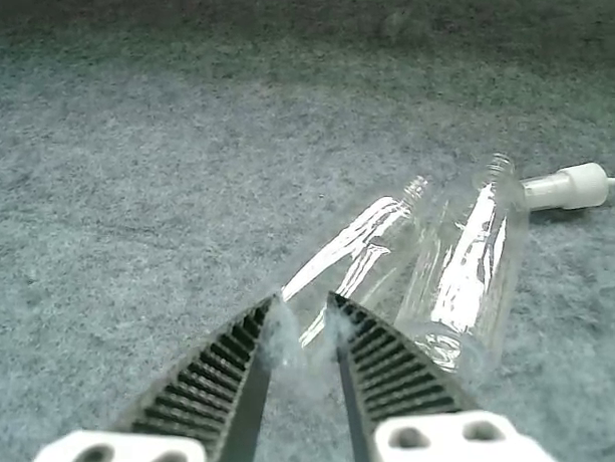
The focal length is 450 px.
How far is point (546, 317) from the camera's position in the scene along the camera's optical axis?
0.208 metres

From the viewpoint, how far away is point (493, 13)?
360 millimetres

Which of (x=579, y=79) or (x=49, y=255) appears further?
(x=579, y=79)

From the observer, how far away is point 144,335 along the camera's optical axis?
208mm

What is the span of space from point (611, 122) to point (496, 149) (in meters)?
0.080

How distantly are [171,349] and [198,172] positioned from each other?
109mm

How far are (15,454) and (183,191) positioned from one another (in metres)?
0.145

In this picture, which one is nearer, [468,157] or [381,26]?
[468,157]

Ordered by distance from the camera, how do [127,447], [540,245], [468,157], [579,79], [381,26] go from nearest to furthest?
[127,447], [540,245], [468,157], [579,79], [381,26]

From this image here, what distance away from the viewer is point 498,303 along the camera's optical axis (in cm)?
21.3

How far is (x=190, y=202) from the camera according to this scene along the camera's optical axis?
25.4 cm

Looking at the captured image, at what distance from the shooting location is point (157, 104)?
306mm

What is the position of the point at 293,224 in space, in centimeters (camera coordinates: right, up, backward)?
(-0.8, 0.4, -24.3)

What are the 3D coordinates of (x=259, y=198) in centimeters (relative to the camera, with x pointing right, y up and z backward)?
(-2.7, 1.8, -25.4)

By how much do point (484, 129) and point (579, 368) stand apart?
151mm

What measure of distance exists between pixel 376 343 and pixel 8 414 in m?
0.170

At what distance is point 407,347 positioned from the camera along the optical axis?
10.5 cm

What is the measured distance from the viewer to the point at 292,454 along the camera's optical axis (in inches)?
6.95

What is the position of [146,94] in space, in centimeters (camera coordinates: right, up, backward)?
(-11.0, 9.3, -31.2)

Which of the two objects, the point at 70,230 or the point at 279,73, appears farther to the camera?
the point at 279,73

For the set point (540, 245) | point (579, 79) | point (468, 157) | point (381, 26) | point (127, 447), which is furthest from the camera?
point (381, 26)

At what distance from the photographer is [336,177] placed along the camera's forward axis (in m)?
0.262

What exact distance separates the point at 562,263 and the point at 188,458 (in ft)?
0.696
